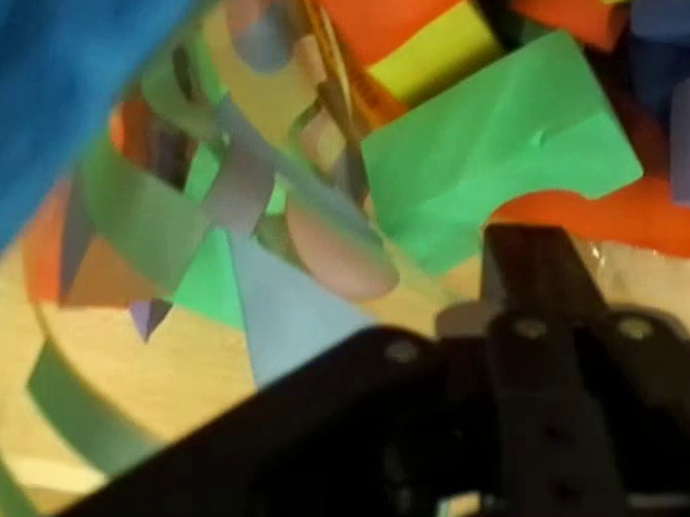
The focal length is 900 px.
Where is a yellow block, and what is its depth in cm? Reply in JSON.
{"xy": [452, 47], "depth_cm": 28.0}
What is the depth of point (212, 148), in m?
0.229
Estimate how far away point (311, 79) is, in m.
0.286
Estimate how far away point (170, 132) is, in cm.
22.4
